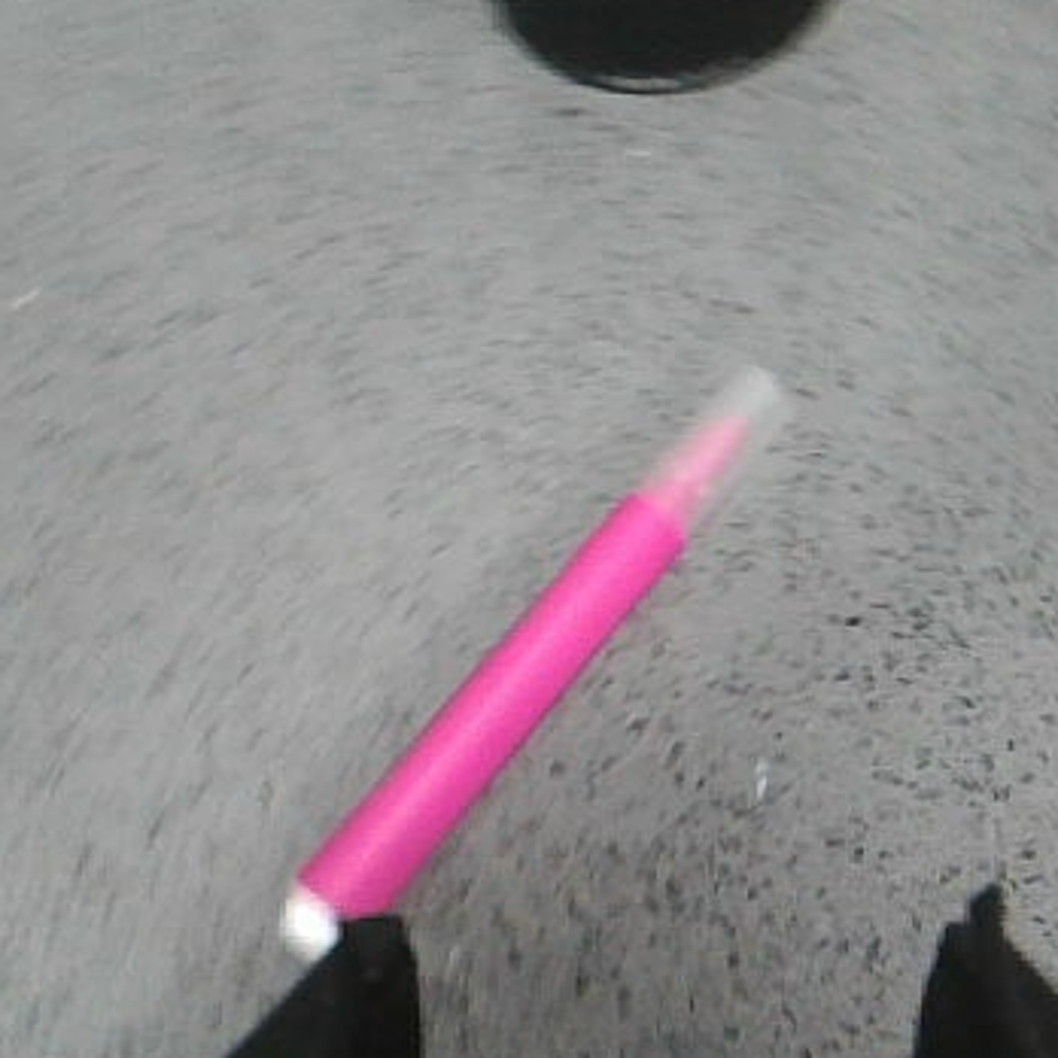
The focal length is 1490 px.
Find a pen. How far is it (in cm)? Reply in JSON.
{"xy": [393, 828], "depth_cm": 25.4}
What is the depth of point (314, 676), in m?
0.283
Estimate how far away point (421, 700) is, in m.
0.279
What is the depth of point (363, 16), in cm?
35.4
